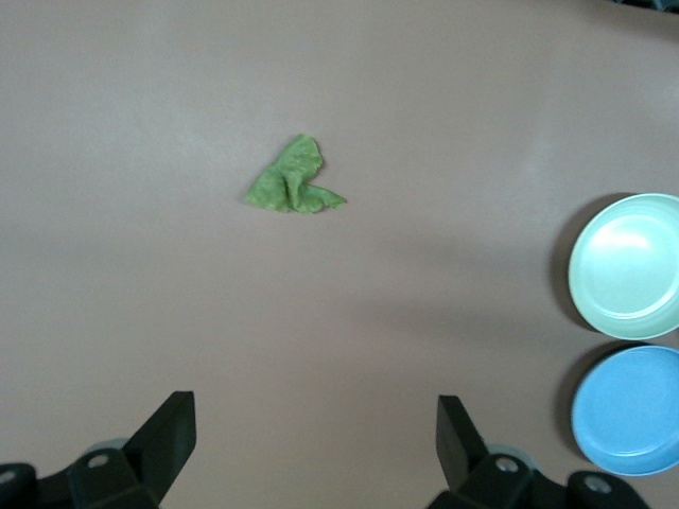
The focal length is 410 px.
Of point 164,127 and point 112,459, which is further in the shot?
point 164,127

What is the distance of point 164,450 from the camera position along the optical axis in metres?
0.126

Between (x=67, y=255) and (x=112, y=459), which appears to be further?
(x=67, y=255)

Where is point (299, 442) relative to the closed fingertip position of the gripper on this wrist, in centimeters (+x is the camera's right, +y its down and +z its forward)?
(-5.2, 20.5, 43.1)

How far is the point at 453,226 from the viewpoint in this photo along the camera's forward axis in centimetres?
55.2

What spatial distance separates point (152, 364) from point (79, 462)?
0.515m

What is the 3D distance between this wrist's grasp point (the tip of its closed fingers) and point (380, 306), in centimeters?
40.7

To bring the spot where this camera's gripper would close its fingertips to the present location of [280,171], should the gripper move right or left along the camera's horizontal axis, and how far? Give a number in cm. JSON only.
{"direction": "left", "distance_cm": 6.9}

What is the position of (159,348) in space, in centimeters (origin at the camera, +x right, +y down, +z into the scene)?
(-25.5, 12.4, 57.0)

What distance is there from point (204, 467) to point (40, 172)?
1.525ft

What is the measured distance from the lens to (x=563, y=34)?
1.695 feet

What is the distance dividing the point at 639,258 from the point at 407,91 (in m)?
0.382

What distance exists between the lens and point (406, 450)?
0.600 m

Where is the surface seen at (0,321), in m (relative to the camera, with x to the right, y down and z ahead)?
(-0.471, 0.086, 0.561)

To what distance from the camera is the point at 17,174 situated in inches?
20.89

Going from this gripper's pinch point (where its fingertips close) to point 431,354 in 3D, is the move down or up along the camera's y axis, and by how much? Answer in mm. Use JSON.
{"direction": "down", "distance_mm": 72}

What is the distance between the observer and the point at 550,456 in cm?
60.6

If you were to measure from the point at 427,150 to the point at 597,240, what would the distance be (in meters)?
0.259

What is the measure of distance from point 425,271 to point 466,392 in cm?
18.8

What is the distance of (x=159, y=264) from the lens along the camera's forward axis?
1.812 ft

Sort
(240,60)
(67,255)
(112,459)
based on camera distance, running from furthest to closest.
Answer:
(67,255)
(240,60)
(112,459)

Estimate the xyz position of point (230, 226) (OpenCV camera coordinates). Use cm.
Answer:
(-14.9, -4.3, 54.7)

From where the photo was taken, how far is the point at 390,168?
53.9 cm

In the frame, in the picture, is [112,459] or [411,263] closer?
[112,459]

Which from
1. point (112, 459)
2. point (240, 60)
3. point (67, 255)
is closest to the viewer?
point (112, 459)

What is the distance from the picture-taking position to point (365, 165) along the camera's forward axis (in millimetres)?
538

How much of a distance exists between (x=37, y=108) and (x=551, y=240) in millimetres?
693
